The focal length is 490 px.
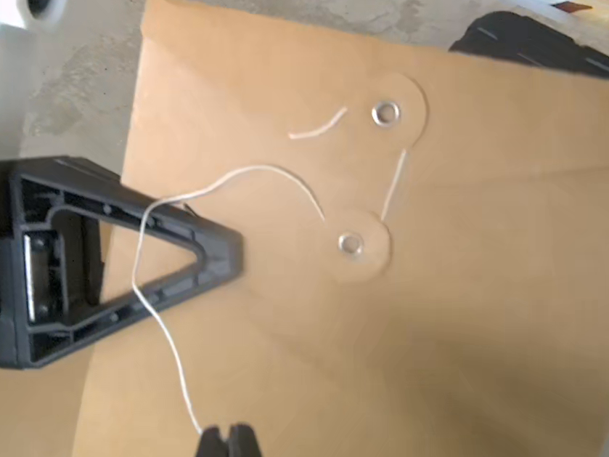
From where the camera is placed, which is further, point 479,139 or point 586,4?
point 586,4

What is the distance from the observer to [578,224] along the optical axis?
161 mm

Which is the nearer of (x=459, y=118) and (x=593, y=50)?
(x=459, y=118)

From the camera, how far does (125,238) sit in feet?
0.560

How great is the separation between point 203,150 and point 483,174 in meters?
0.089

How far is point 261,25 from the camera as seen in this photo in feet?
0.508

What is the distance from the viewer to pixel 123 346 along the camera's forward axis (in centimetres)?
17.8

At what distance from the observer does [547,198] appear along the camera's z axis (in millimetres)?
160

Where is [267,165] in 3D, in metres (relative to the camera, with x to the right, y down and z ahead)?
(-0.013, -0.020, 0.164)

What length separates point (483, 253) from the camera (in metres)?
0.165

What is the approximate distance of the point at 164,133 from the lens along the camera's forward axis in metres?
0.164

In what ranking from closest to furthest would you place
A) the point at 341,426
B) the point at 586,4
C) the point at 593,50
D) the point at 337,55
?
the point at 337,55 < the point at 341,426 < the point at 593,50 < the point at 586,4

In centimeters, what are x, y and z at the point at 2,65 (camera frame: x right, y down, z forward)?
(-11.3, -5.7, 16.2)

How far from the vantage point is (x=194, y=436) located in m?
0.181

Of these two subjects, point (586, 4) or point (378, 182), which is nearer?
point (378, 182)

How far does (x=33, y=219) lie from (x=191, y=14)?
0.273 feet

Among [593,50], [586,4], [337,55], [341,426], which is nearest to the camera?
[337,55]

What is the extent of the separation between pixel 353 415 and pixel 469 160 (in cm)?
8.7

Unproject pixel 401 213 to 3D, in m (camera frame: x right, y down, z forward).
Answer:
(0.029, -0.005, 0.164)

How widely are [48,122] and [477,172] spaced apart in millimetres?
491

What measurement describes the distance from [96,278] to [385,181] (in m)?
0.110

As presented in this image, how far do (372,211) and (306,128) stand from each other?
0.033 m

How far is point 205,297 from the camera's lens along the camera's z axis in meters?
0.174
